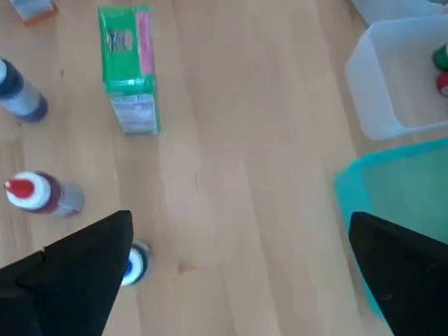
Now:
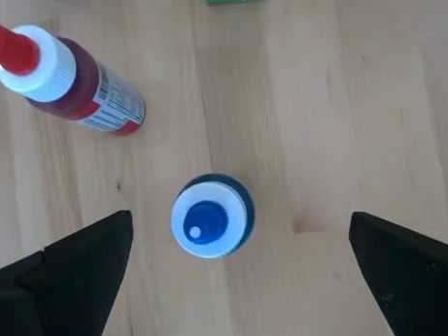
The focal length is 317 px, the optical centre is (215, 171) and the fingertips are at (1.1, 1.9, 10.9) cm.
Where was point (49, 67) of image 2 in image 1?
[38, 194]
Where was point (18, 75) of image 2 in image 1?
[20, 198]
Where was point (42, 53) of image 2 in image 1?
[35, 188]
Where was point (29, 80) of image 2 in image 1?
[26, 200]
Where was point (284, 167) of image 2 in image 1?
[171, 231]
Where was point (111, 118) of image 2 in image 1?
[63, 210]
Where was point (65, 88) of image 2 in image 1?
[44, 202]
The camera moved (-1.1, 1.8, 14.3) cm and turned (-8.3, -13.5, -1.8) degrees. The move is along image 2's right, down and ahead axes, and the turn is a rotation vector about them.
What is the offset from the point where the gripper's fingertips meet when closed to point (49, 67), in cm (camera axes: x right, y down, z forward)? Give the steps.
In image 1: (38, 194)
Lens distortion: small
Corrected for the turn = (38, 194) rotated by (8.3, 13.5, 1.8) degrees = (126, 144)
Parallax in x = 126 - 49 = 77 px
Pixels from centre = 126 - 215 = -89 px
Depth = (focal length × move right - pixels from centre × move ahead) / parallax = (317 × (-1.1) - (-89) × 14.3) / 77 = (-348.7 - (-1272.7)) / 77 = 924 / 77 = 12.0 cm
Right of the camera = (x - centre x) × depth / focal length = (49 - 215) × 12.0 / 317 = -6.3 cm
Down from the camera = (y - centre y) × depth / focal length = (67 - 171) × 12.0 / 317 = -3.9 cm
Offset = (right, down, depth) - fingertips = (-6.3, -3.9, 12.0) - (1.1, 1.9, 10.9) = (-7.4, -5.8, 1.1) cm
Is that point where the fingertips would close? no
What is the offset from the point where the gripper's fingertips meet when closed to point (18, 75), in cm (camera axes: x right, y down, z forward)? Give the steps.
In image 1: (20, 198)
Lens distortion: small
Corrected for the turn = (20, 198) rotated by (8.3, 13.5, 1.8) degrees = (112, 147)
Parallax in x = 112 - 18 = 94 px
Pixels from centre = 112 - 215 = -103 px
Depth = (focal length × move right - pixels from centre × move ahead) / parallax = (317 × (-1.1) - (-103) × 14.3) / 94 = (-348.7 - (-1472.9)) / 94 = 1124.2 / 94 = 12.0 cm
Right of the camera = (x - centre x) × depth / focal length = (18 - 215) × 12.0 / 317 = -7.5 cm
Down from the camera = (y - centre y) × depth / focal length = (75 - 171) × 12.0 / 317 = -3.6 cm
Offset = (right, down, depth) - fingertips = (-7.5, -3.6, 12.0) - (1.1, 1.9, 10.9) = (-8.6, -5.5, 1.1) cm
Is that point where the fingertips would close? no
